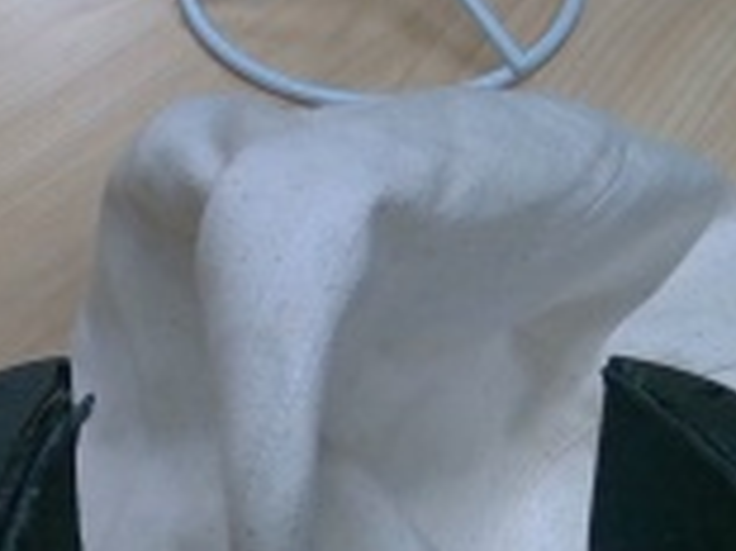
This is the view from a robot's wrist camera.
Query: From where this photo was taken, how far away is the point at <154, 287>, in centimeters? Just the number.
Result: 21.5
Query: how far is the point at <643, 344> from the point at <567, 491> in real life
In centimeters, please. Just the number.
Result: 3.7
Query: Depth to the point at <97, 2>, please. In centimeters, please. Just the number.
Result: 34.5
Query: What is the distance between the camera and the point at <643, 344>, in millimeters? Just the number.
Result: 233
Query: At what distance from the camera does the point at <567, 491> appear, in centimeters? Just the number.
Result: 23.8
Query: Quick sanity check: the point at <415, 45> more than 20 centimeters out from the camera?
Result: yep
